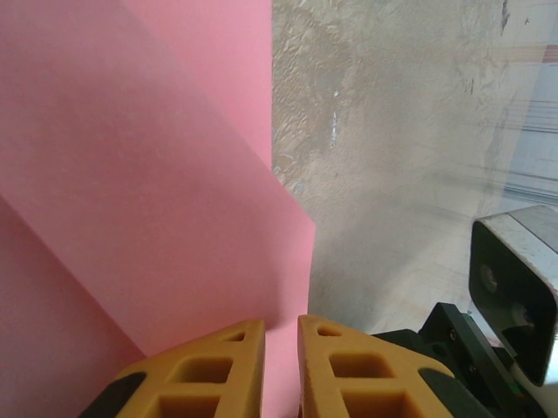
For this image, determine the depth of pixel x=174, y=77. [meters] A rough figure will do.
The camera is 0.06m from pixel x=174, y=77.
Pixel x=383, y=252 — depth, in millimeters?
Maybe 192mm.
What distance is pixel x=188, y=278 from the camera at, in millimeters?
Pixel x=188, y=278 sits about 76mm away.
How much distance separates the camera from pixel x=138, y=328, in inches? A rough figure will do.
Roughly 3in.
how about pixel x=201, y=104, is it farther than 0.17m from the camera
no
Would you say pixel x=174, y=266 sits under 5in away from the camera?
yes
